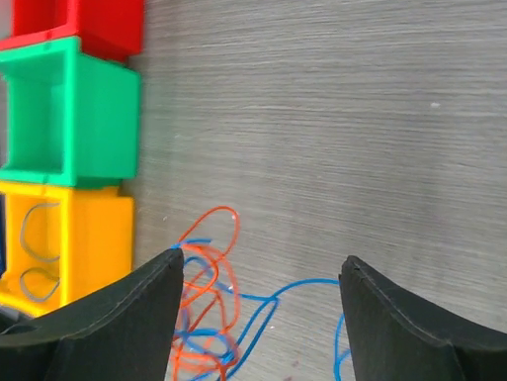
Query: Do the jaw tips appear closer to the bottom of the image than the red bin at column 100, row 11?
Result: Yes.
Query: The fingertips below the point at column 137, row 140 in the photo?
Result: Yes.
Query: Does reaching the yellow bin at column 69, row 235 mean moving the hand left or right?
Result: My answer: left.
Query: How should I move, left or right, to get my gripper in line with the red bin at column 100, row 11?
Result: Should be left.
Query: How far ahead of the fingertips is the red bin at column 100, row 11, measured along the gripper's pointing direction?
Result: Still 25.8 cm.
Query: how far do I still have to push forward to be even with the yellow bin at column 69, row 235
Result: 10.8 cm in the pointing direction.
